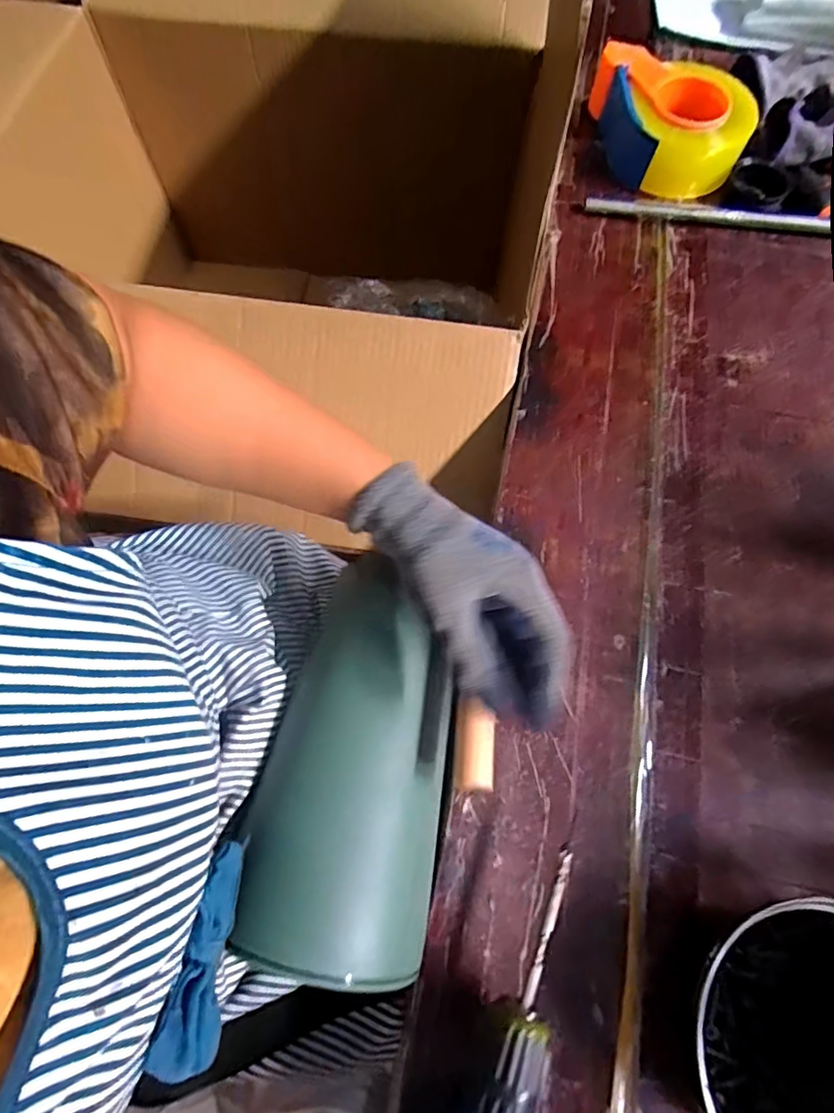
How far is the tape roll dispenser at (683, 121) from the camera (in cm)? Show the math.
Endpoints: (588, 97), (748, 143)
Real size: about 18.0 cm
Size in pixels = sqrt((748 - 588)^2 + (143 - 97)^2) = 166 px
Focal length: about 550 px
Distance = focal length * real size / size in pixels = 550 * 18.0 / 166 = 59.6 cm
